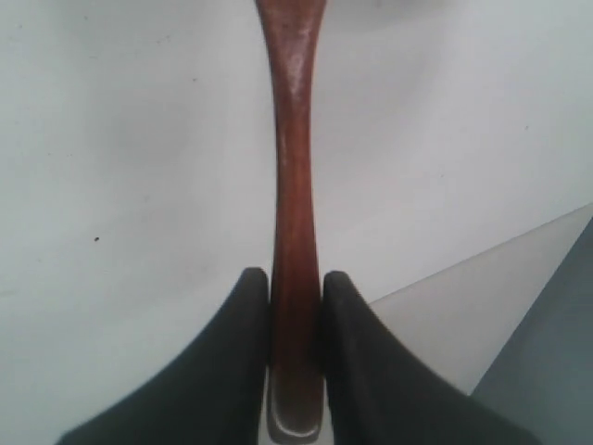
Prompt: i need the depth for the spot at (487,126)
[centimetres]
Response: 42.3cm

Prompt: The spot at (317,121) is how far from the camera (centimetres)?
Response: 31.5cm

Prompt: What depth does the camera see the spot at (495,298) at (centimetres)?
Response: 70.4cm

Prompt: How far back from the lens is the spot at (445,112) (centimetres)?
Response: 38.0cm

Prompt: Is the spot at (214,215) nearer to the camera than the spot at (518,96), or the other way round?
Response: the spot at (214,215)

